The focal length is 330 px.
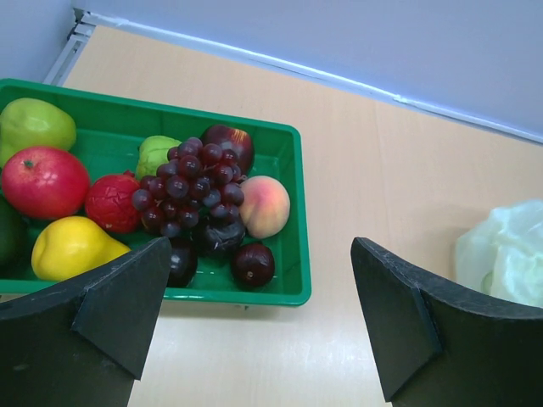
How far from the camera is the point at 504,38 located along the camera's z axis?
0.546 metres

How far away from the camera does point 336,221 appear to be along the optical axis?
0.479 metres

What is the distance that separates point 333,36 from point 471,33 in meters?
0.226

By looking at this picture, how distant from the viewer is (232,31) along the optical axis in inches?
22.58

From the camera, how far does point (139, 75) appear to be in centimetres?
51.3

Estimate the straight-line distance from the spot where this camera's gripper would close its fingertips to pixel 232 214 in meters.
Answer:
0.209

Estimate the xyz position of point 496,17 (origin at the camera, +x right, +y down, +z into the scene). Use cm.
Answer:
(35.0, -30.0, 51.6)

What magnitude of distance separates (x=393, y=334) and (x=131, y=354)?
0.280ft

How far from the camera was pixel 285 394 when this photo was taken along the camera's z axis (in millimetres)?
355

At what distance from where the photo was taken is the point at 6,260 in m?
0.315

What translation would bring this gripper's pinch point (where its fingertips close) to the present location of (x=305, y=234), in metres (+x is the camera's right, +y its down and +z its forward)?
(0.043, 0.014, 0.236)

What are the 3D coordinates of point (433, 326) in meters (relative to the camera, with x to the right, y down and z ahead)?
(0.037, 0.027, 0.076)

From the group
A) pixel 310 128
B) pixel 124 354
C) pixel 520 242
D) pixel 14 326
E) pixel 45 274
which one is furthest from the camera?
pixel 310 128

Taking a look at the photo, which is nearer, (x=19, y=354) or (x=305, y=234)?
(x=19, y=354)

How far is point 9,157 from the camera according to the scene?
14.19 inches

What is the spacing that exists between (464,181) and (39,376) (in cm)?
65.9

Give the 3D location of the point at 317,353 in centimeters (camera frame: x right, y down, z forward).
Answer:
(5.1, 16.9, 38.5)

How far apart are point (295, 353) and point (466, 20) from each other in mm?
564

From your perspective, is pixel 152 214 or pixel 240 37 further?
pixel 240 37

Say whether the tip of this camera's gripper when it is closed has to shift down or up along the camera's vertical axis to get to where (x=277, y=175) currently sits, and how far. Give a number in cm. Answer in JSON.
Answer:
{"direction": "up", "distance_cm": 6.3}

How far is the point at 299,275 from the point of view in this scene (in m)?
0.365

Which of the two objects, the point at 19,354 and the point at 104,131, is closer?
the point at 19,354

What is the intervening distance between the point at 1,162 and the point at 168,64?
0.288m

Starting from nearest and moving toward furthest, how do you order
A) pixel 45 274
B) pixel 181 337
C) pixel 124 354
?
pixel 124 354 < pixel 45 274 < pixel 181 337

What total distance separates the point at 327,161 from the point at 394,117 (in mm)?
196

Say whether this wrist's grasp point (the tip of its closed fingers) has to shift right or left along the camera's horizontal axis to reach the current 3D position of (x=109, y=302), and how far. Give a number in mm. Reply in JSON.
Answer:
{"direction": "left", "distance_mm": 42}

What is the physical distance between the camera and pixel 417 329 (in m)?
0.085
